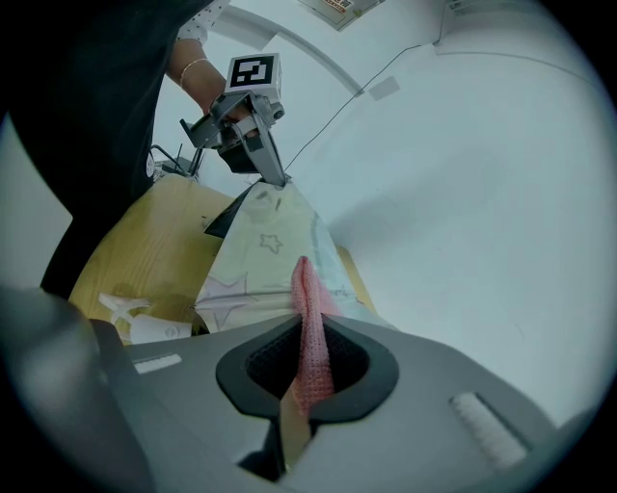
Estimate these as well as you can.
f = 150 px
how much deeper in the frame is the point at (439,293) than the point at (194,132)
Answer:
Approx. 12.9 centimetres.
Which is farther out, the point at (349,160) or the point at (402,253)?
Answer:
The point at (349,160).
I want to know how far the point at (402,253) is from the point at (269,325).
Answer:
Approx. 43.0 centimetres.
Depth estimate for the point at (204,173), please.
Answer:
Approx. 88.8 centimetres.
